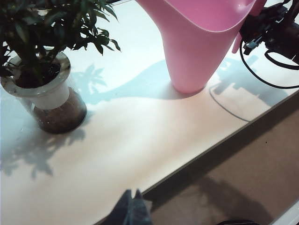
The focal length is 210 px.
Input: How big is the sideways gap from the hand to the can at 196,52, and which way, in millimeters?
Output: Right 82 millimeters.
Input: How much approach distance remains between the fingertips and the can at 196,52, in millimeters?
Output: 318 millimeters.
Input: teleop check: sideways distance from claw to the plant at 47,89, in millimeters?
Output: Left 160 millimeters.
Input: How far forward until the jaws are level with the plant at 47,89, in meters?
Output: 0.245 meters.
